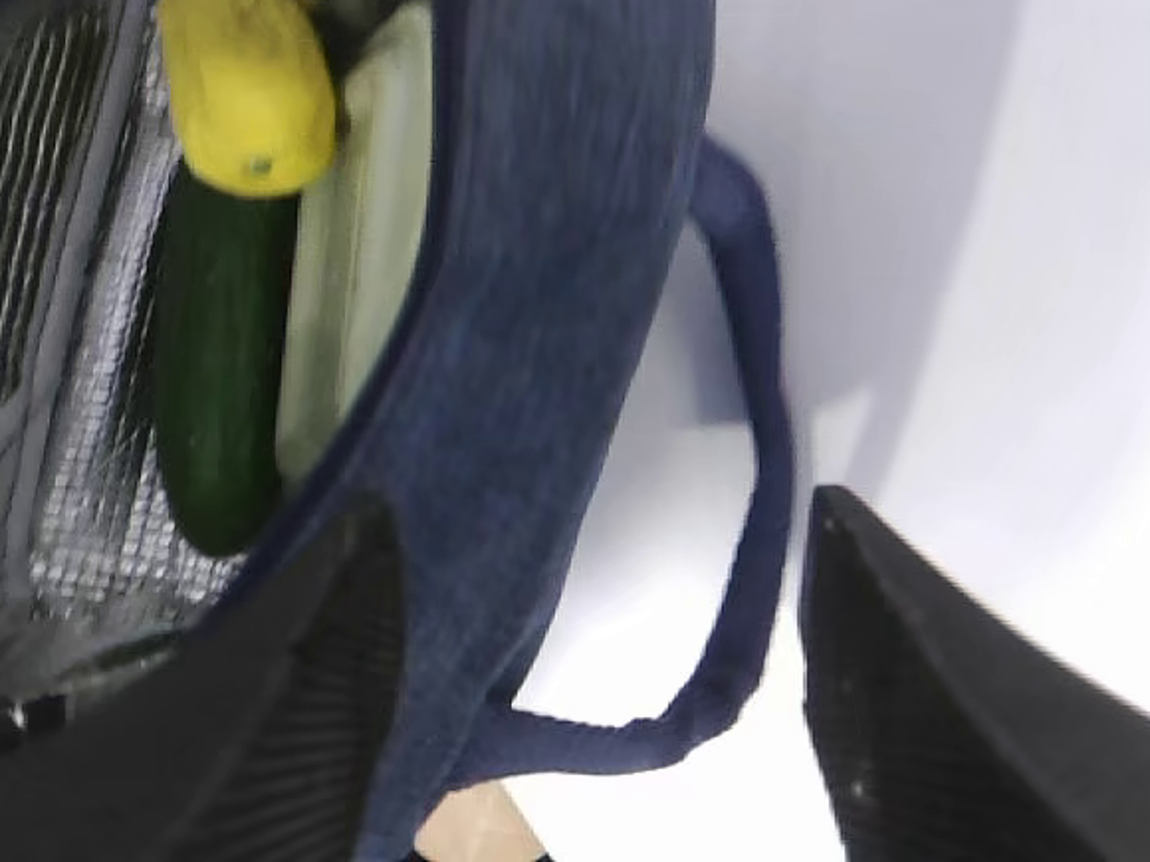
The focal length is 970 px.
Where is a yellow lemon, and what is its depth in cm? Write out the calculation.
Pixel: (254, 82)
Edges: (169, 92), (325, 65)
Apparent size = √((325 - 169)² + (92 - 65)²) = 158 px
Real size ≈ 4.1 cm
Depth = focal length × real size / apparent size = 970 × 4.1 / 158 = 25.2 cm
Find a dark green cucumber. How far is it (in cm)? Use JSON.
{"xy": [219, 377], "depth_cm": 30.4}
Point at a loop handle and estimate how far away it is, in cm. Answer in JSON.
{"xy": [758, 427], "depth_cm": 24.7}
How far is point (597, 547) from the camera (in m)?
0.303
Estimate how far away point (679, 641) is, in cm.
27.8
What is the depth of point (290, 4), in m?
0.268
